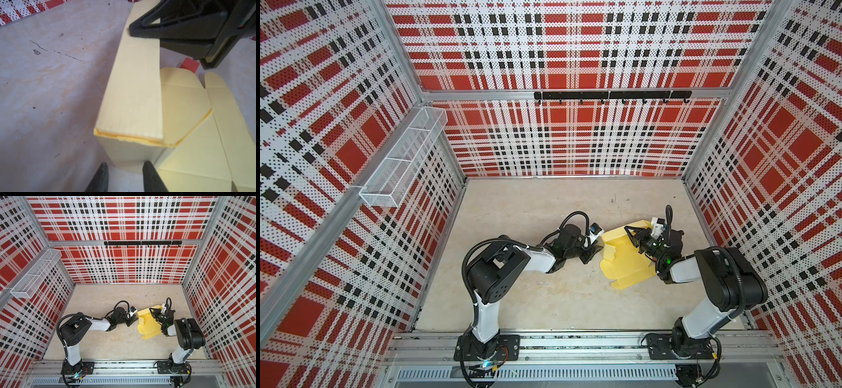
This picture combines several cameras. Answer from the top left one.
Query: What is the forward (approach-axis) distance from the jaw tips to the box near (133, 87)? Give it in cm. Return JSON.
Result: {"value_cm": 2.1}
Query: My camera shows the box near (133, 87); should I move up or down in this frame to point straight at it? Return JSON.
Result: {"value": "up"}
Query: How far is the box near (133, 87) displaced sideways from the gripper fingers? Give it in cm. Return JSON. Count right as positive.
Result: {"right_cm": 0.7}
